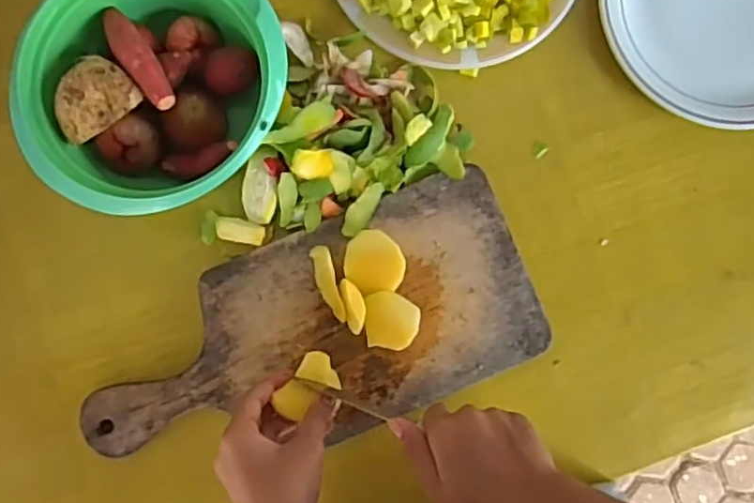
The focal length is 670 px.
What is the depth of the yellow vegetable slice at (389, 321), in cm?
53.3
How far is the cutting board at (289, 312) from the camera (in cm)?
55.0
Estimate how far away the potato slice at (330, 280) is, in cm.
53.9
